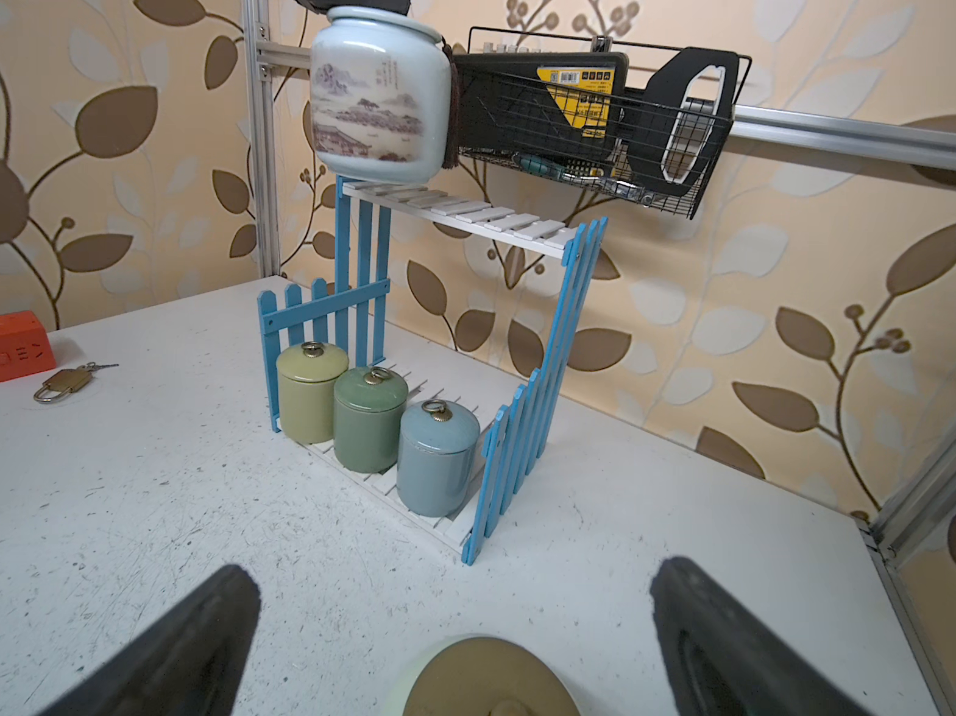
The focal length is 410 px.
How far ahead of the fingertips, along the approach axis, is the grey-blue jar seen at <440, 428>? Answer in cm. 26.1
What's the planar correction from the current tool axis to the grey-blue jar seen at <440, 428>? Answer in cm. left by 1.0 / down by 14.6
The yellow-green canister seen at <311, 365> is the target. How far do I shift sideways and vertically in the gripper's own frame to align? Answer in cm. left by 15.6 / down by 12.4
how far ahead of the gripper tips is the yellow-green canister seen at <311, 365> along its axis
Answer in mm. 339
